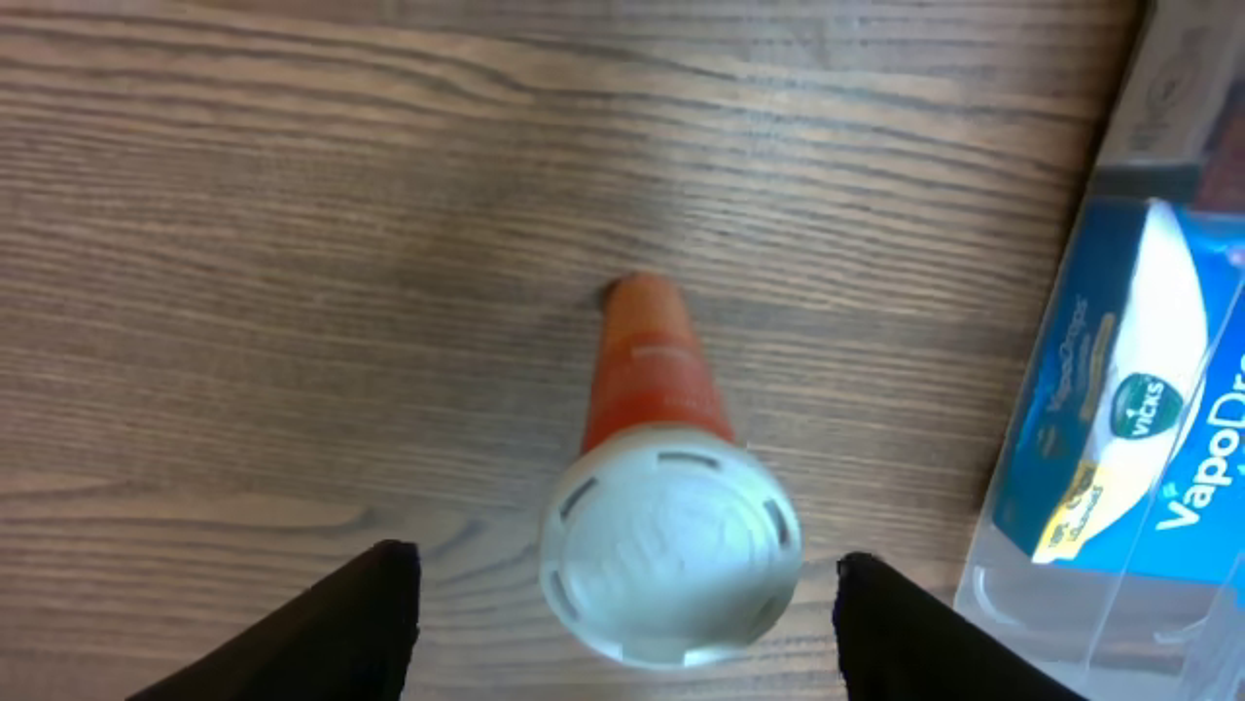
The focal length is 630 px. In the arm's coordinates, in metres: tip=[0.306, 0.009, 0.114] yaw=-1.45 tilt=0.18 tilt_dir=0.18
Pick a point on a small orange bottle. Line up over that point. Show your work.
Small orange bottle: pixel (660, 468)
Going straight down, the gripper lands at: (620, 576)
Error right in the image ~ 0.005 m
Error up in the image ~ 0.024 m
Image right, in the arm's axes = (cos(yaw), sin(yaw)) = (cos(-1.45), sin(-1.45)) = (0.121, -0.993)
Image up, in the arm's axes = (-sin(yaw), cos(yaw)) = (0.993, 0.121)
Move = error right * image right + error up * image up = 0.005 * (0.121, -0.993) + 0.024 * (0.993, 0.121) = (0.024, -0.002) m
Goal = tip + move = (0.306, 0.009) + (0.024, -0.002) = (0.330, 0.007) m
Length of the move = sqrt(0.024**2 + (-0.002)**2) = 0.024 m
Lined up before the move (within 0.02 m)? 0.024 >= 0.02, so no
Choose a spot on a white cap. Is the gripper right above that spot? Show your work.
White cap: pixel (666, 546)
Going straight down, the gripper lands at: (620, 576)
Error right in the image ~ 0.006 m
Error up in the image ~ 0.013 m
Image right, in the arm's axes = (cos(yaw), sin(yaw)) = (cos(-1.45), sin(-1.45)) = (0.121, -0.993)
Image up, in the arm's axes = (-sin(yaw), cos(yaw)) = (0.993, 0.121)
Move = error right * image right + error up * image up = 0.006 * (0.121, -0.993) + 0.013 * (0.993, 0.121) = (0.014, -0.004) m
Goal = tip + move = (0.306, 0.009) + (0.014, -0.004) = (0.320, 0.005) m
Length of the move = sqrt(0.014**2 + (-0.004)**2) = 0.015 m
Lined up (within 0.02 m)? 0.015 < 0.02, so yes
